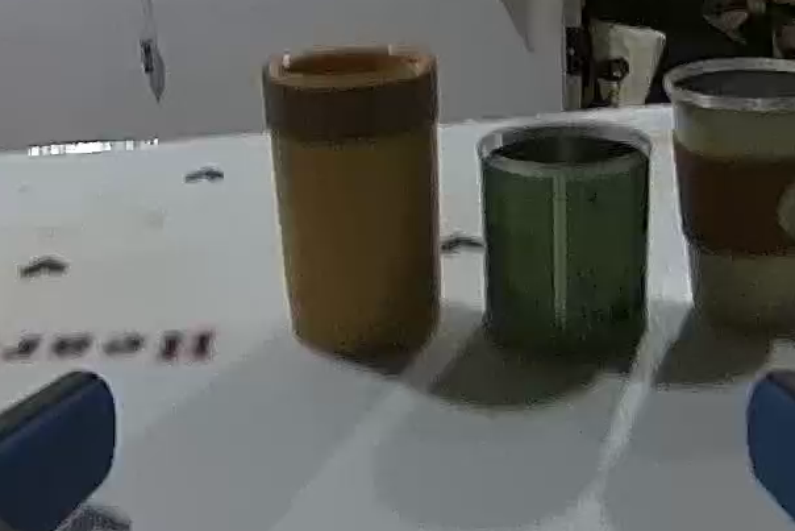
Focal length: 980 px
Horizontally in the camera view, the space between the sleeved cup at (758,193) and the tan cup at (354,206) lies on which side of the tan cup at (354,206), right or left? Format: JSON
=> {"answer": "right"}
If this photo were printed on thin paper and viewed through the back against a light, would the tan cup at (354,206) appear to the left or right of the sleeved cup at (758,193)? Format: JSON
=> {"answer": "right"}
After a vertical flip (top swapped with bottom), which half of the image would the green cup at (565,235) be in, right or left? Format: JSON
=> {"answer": "right"}
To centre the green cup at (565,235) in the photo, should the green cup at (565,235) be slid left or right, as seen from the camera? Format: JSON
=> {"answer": "left"}
